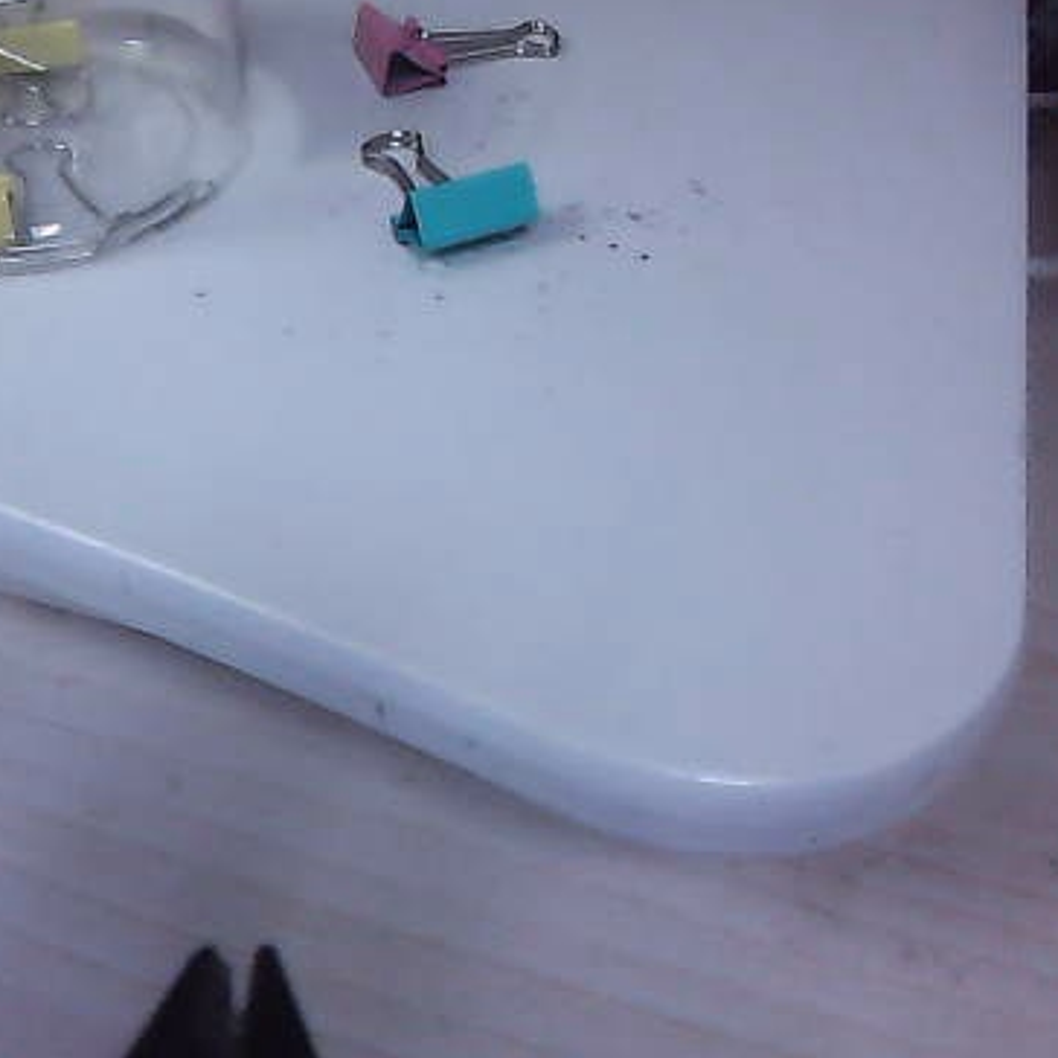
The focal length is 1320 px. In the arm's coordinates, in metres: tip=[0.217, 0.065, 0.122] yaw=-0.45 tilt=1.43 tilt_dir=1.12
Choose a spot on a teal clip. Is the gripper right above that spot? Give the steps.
Teal clip: pixel (460, 202)
Where the gripper would land: below the picture
Error right in the picture: about 0.023 m
Error up in the picture: about 0.178 m
Picture right, in the arm's axes = (cos(yaw), sin(yaw)) = (cos(-0.45), sin(-0.45)) = (0.900, -0.435)
Picture up, in the arm's axes = (-sin(yaw), cos(yaw)) = (0.435, 0.900)
Move = error right * picture right + error up * picture up = 0.023 * (0.900, -0.435) + 0.178 * (0.435, 0.900) = (0.098, 0.150) m
New position = tip + move = (0.217, 0.065) + (0.098, 0.150) = (0.315, 0.215) m
Length of the move = sqrt(0.098^2 + 0.150^2) = 0.179 m
Lined up (within 0.02 m)? 0.179 >= 0.02, so no
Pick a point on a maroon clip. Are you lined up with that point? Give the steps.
Maroon clip: pixel (408, 45)
Where the gripper would land: below the picture
Error right in the picture: about 0.013 m
Error up in the picture: about 0.248 m
Picture right, in the arm's axes = (cos(yaw), sin(yaw)) = (cos(-0.45), sin(-0.45)) = (0.900, -0.435)
Picture up, in the arm's axes = (-sin(yaw), cos(yaw)) = (0.435, 0.900)
Move = error right * picture right + error up * picture up = 0.013 * (0.900, -0.435) + 0.248 * (0.435, 0.900) = (0.120, 0.218) m
New position = tip + move = (0.217, 0.065) + (0.120, 0.218) = (0.337, 0.283) m
Length of the move = sqrt(0.120^2 + 0.218^2) = 0.249 m
Lined up (within 0.02 m)? 0.249 >= 0.02, so no
